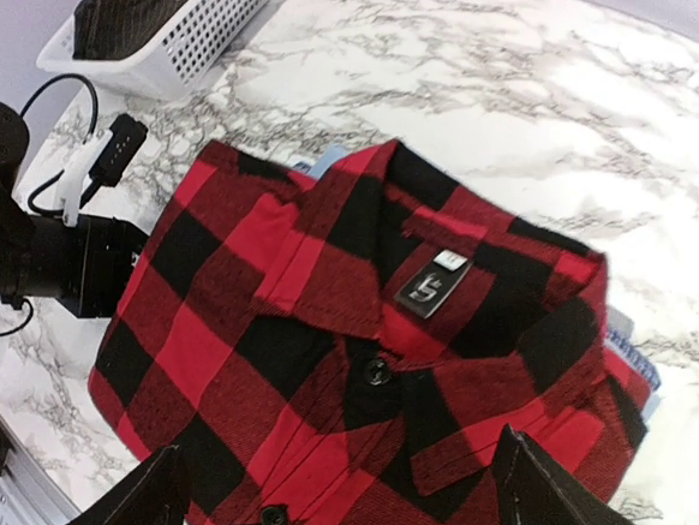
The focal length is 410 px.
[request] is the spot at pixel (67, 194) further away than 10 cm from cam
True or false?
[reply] true
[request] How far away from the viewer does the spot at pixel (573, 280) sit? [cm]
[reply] 16.7 cm
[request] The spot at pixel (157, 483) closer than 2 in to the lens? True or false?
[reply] false
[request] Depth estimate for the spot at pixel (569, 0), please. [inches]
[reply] 14.6 in
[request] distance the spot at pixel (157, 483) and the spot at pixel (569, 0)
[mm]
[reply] 552 mm
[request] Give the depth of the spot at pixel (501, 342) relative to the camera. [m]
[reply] 0.170 m
